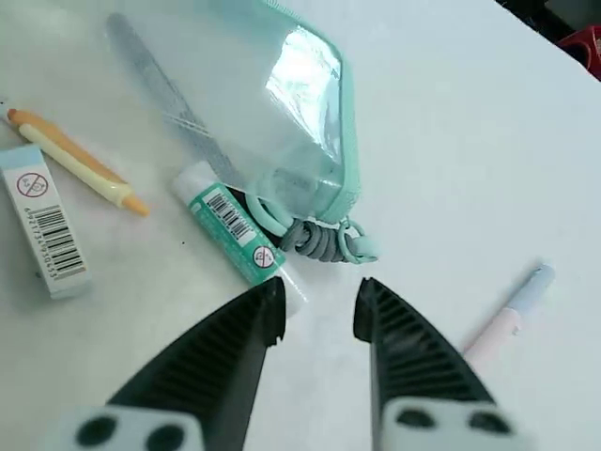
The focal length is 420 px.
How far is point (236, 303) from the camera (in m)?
0.118
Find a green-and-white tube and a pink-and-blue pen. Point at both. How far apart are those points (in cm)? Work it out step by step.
Green-and-white tube: at (236, 230), depth ≈ 18.8 cm
Pink-and-blue pen: at (507, 320), depth ≈ 25.8 cm
Difference across the image ≈ 16.2 cm
Depth difference = 25.8 − 18.8 = 7.0 cm
Total distance = √(difference across the image² + depth difference²) = √(16.2² + 7.0²) = 17.6 cm
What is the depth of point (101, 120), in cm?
20.0
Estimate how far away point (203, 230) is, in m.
0.203
